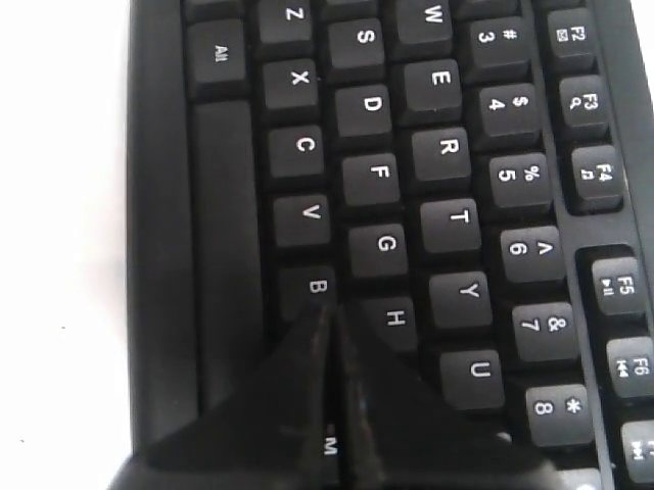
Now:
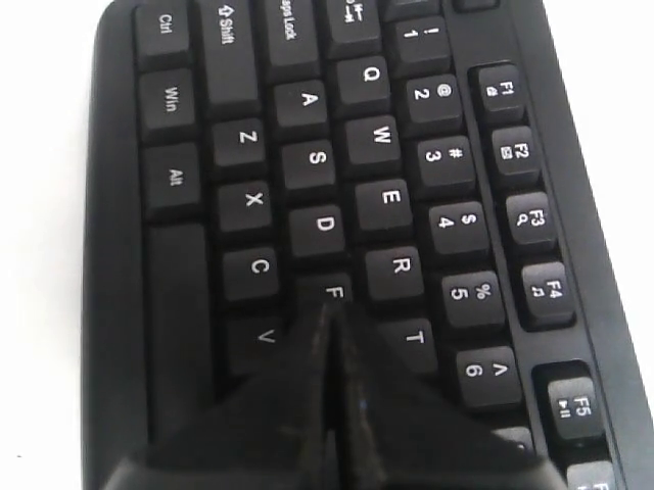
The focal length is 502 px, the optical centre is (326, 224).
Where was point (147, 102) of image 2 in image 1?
out of view
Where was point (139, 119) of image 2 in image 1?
out of view
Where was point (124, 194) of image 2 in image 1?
[167, 71]
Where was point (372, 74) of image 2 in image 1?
out of view
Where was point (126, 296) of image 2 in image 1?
[171, 171]
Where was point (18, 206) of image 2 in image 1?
[59, 88]
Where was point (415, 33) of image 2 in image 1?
out of view
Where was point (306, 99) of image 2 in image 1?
out of view
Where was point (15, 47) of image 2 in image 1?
out of view
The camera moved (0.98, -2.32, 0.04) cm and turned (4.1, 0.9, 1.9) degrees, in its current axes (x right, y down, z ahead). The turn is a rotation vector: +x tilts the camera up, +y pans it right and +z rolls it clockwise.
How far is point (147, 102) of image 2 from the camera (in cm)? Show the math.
In image 1: out of view, so can't triangulate
Estimated depth ~ 15.2 cm
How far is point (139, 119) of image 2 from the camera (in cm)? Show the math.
In image 1: out of view, so can't triangulate
Estimated depth ~ 15.4 cm
